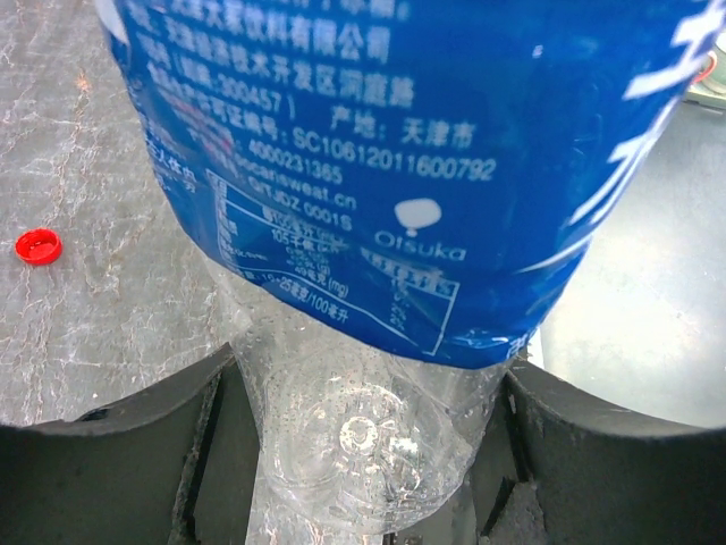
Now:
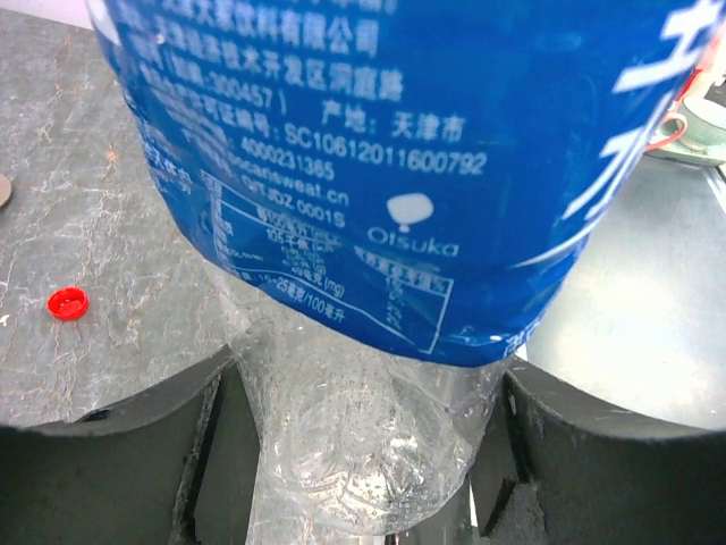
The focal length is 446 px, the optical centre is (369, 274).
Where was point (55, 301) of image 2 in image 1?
[23, 244]
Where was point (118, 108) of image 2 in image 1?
[89, 31]
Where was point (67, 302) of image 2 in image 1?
[38, 245]
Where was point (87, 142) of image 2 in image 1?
[55, 68]
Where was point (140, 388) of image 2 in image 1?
[121, 339]
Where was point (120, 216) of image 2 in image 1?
[95, 152]
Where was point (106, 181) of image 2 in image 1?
[77, 112]
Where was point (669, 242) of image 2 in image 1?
[688, 191]
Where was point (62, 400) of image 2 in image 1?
[36, 350]
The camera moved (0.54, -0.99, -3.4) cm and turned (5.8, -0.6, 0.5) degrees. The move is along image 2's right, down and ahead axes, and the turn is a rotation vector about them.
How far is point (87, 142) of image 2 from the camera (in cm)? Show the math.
Same point in image 1: (55, 68)
Lens distortion: small
Without the rotation = (55, 68) rotated by (-5.8, 0.6, -0.5) degrees = (73, 124)
Parallax in y = 124 − 142 = -18 px
Pixels from centre = 124 − 274 = -150 px
Depth = (focal length × move down − pixels from centre × move ahead) / parallax = (446 × (-0.99) − (-150) × (-3.4)) / (-18) = (-441.54 − 510) / (-18) = -951.54 / (-18) = 52.9 cm
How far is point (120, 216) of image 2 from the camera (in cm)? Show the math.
Same point in image 1: (95, 152)
Lens distortion: small
Without the rotation = (95, 152) rotated by (-5.8, 0.6, -0.5) degrees = (106, 202)
Parallax in x = 106 − 120 = -14 px
Pixels from centre = 106 − 369 = -263 px
Depth = (focal length × move right − pixels from centre × move ahead) / parallax = (446 × 0.54 − (-263) × (-3.4)) / (-14) = (240.84 − 894.2) / (-14) = -653.36 / (-14) = 46.7 cm
